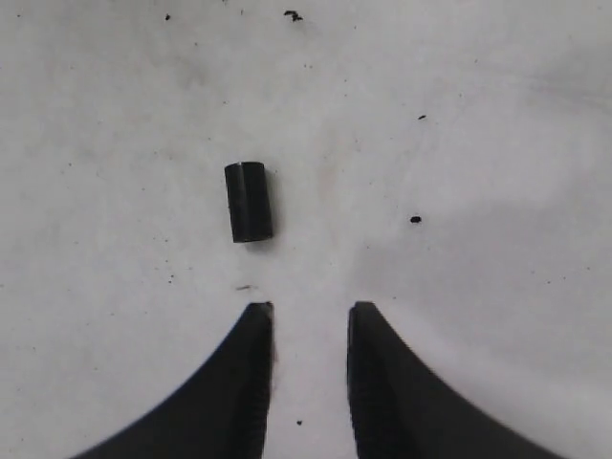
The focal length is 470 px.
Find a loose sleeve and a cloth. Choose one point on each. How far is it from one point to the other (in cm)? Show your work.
Loose sleeve: at (248, 202), depth ≈ 20.4 cm
Cloth: at (460, 144), depth ≈ 20.5 cm
Difference in the image plane ≈ 9.6 cm
Depth difference = 20.5 - 20.4 = 0.1 cm
Straight-line distance = √(difference in the image plane² + depth difference²) = √(9.6² + 0.1²) = 9.6 cm
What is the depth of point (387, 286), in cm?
20.5
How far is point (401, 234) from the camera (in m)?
0.21
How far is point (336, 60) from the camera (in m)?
0.22
